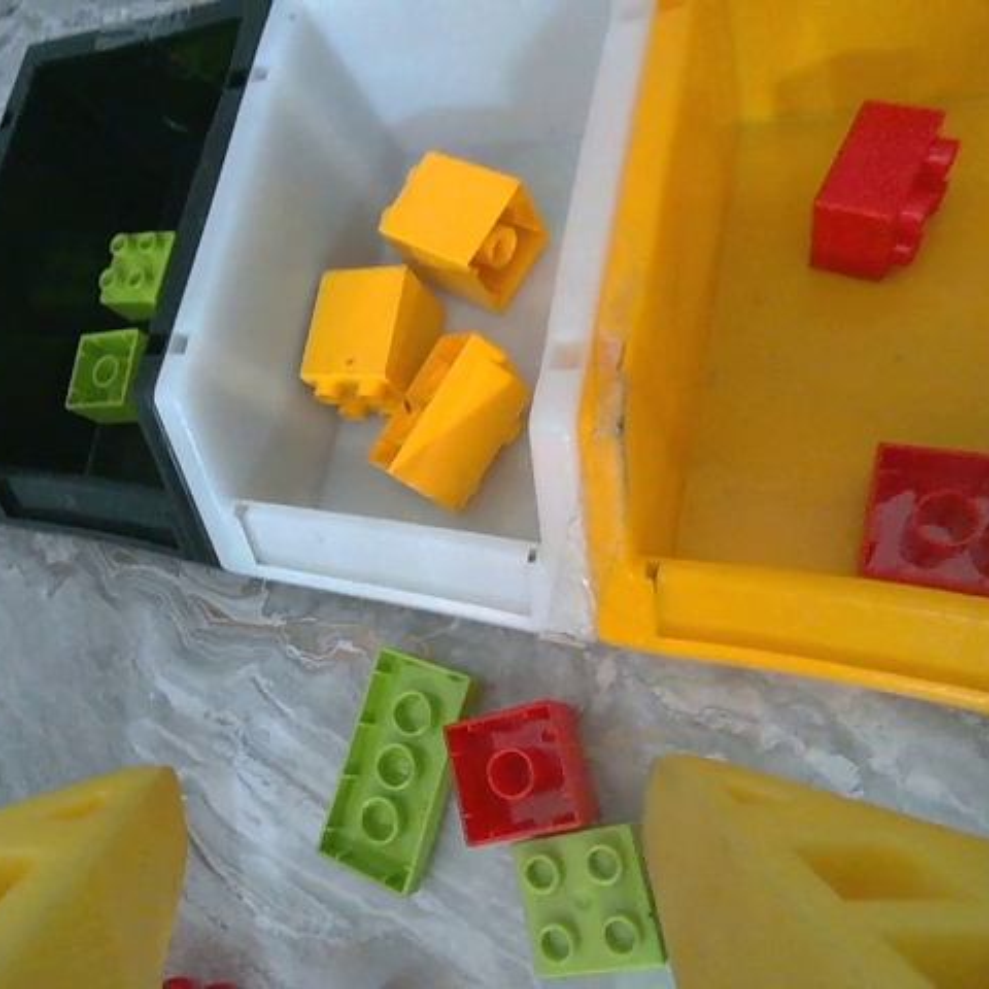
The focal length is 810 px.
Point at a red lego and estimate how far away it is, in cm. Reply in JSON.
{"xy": [884, 184], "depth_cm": 19.6}
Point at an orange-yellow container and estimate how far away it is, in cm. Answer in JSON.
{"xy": [757, 369], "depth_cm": 22.8}
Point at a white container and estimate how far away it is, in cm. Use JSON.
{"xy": [518, 87], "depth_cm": 25.8}
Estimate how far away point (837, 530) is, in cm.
20.8
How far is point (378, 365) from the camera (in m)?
0.249
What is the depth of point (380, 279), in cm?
25.7
